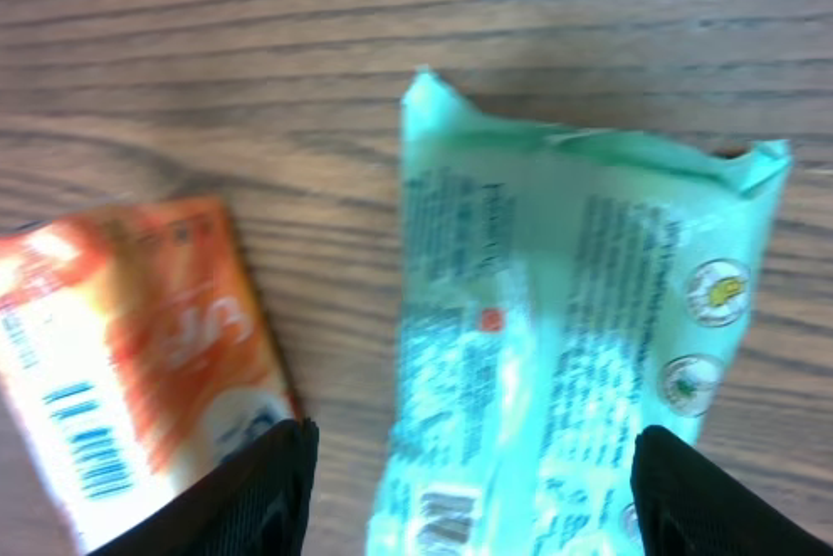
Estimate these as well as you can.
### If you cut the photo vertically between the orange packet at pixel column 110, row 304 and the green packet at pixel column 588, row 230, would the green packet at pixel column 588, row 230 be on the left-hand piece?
No

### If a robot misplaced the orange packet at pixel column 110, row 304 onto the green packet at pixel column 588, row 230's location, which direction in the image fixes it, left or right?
Left

